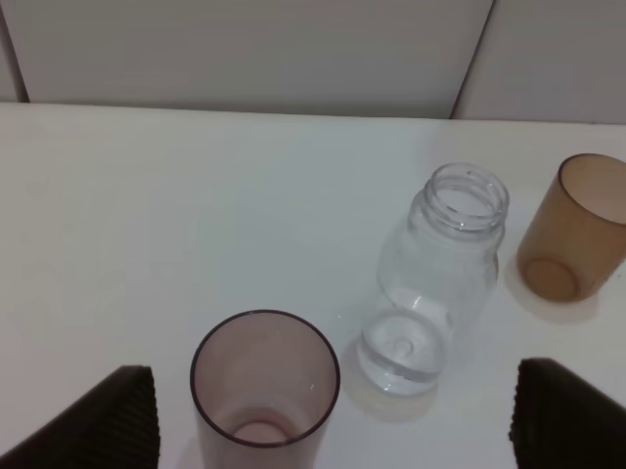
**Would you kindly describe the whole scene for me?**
Two tinted, see-through cups and a clear, open-topped jar or bottle stand on a pale surface. One cup is near the front and the other is further back on the right, with the clear container between them. Dark gripper fingers show at the lower left and lower right.

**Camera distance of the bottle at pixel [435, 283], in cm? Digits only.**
30.9

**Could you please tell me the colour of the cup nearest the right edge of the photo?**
Amber brown

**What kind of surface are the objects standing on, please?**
A plain, smooth white surface

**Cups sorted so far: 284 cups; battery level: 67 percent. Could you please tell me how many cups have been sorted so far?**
So far, 284 cups have been sorted.

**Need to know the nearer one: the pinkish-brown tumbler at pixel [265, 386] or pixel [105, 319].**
pinkish-brown tumbler at pixel [265, 386]

